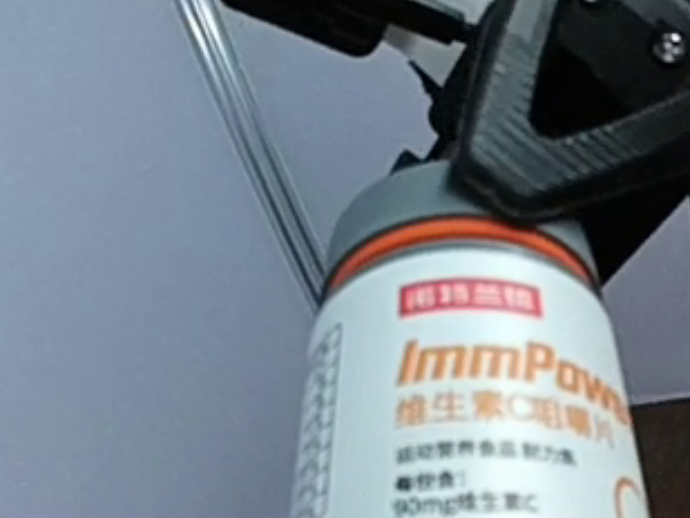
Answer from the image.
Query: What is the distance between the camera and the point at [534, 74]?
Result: 12.9 cm
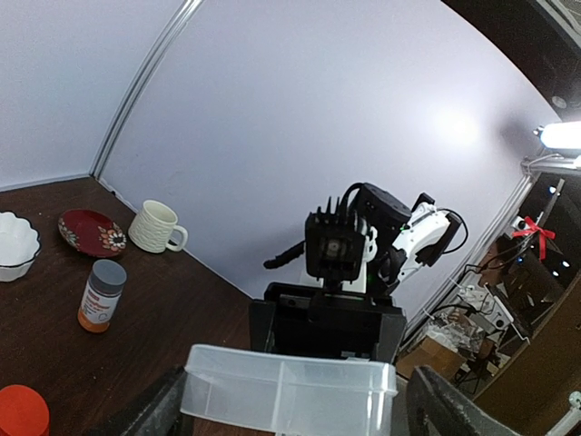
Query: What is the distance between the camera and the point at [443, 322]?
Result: 79.7 cm
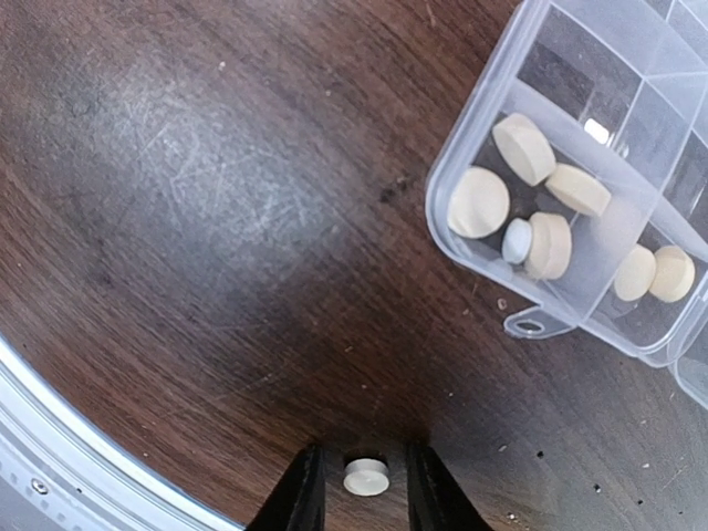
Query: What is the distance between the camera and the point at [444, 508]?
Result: 6.2 cm
